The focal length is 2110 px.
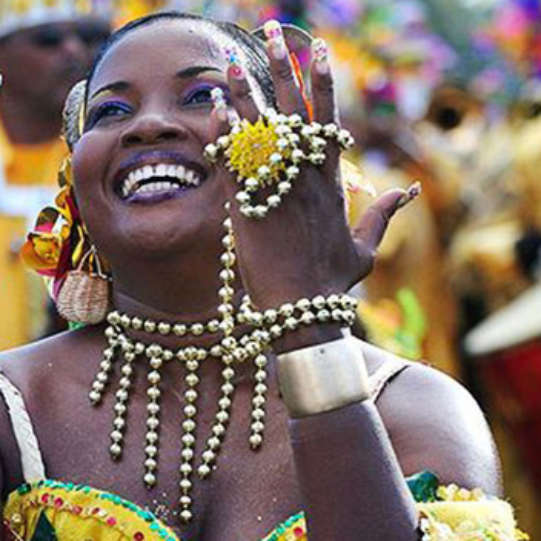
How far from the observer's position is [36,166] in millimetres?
5930

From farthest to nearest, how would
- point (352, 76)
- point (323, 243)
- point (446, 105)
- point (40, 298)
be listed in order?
point (446, 105), point (352, 76), point (40, 298), point (323, 243)

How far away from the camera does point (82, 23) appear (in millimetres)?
6221

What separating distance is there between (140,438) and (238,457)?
0.13 metres

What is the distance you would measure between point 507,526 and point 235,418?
0.41m

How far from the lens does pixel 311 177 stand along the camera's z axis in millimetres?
2346

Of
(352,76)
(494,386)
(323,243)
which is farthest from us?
(352,76)

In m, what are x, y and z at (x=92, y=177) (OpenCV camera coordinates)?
(-0.23, -0.12, 2.70)

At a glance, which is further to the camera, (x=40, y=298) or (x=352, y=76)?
(x=352, y=76)

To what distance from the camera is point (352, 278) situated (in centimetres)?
240

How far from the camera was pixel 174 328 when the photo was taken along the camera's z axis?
2714 millimetres

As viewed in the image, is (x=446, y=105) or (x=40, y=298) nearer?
(x=40, y=298)

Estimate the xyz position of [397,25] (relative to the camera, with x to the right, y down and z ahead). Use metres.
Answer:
(0.90, -1.75, 15.12)

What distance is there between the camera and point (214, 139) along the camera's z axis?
2484 mm

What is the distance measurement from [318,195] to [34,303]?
10.4ft

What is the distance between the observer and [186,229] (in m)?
2.63

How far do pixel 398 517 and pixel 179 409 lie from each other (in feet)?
1.48

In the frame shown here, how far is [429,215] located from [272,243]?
7.29 metres

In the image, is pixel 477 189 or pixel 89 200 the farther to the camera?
pixel 477 189

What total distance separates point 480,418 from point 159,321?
428 millimetres

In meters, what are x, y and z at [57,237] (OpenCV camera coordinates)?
(-0.29, -0.05, 2.87)

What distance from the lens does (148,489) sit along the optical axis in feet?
8.69

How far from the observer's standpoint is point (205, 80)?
8.83 feet
